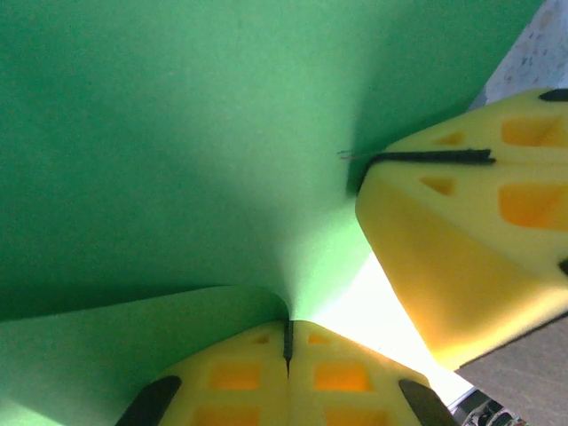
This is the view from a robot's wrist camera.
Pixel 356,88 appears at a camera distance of 6 centimetres.
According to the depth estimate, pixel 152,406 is 5 centimetres from the camera.
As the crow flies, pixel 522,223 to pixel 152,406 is 7 centimetres.
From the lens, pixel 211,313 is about 7 centimetres away.
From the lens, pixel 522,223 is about 6 centimetres away.
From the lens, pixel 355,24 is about 6 centimetres away.
